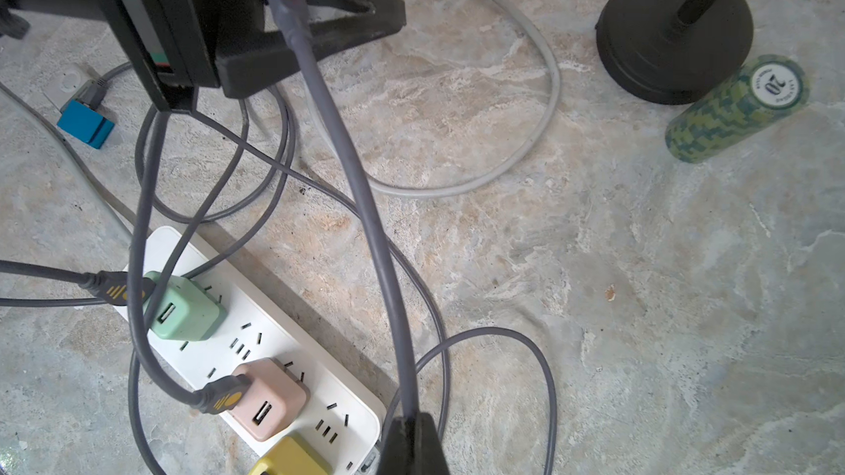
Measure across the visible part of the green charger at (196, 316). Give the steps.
Actual span ~ 4.1 cm
Endpoints: (160, 302), (218, 326)
Span in pixels = sqrt((218 - 160)**2 + (326 - 302)**2) = 63 px
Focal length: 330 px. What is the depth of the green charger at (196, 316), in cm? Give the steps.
Distance = focal length * actual span / span in pixels = 330 * 4.1 / 63 = 21.5 cm
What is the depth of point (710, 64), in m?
0.27
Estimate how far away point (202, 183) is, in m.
0.30
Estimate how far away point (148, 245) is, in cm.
26.9
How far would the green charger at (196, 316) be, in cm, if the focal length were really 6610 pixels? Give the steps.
Distance = focal length * actual span / span in pixels = 6610 * 4.1 / 63 = 430.2 cm
